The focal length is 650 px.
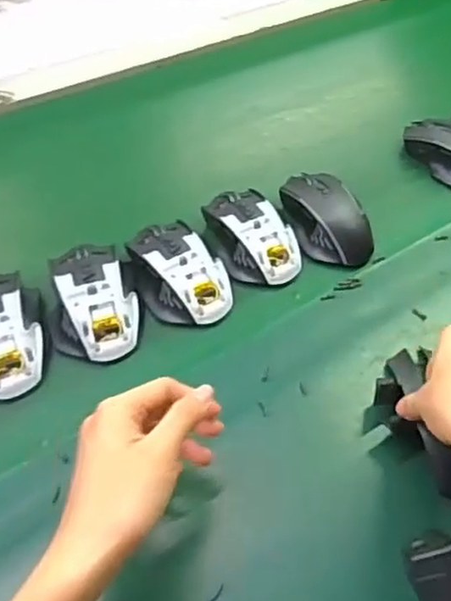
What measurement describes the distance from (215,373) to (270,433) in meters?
0.070

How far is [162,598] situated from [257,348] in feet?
0.640

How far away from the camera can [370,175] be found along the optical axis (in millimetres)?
682

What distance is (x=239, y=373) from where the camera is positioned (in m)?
0.548

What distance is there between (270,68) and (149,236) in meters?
0.313

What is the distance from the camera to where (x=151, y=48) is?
2.689 ft

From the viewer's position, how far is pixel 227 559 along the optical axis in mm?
461

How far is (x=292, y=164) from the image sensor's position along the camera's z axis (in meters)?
0.679

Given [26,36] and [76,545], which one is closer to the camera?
[76,545]

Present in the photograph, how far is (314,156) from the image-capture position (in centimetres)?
68.5

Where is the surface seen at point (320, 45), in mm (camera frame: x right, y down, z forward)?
(127, -343, 832)

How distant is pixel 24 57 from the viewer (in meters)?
0.788

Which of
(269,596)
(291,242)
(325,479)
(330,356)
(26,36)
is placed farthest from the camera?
(26,36)

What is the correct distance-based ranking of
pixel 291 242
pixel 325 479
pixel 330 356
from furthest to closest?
pixel 291 242
pixel 330 356
pixel 325 479

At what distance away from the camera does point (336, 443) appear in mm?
502

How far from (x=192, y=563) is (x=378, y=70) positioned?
640mm

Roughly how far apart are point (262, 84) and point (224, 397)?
399 mm

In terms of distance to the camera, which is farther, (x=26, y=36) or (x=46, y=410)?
(x=26, y=36)

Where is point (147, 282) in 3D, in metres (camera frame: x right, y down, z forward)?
(-0.067, -0.018, 0.591)

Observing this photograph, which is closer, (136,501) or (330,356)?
(136,501)

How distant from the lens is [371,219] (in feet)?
2.128

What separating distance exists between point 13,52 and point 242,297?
1.461 ft

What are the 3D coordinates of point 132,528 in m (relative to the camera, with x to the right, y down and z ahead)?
(-0.046, 0.118, 0.368)
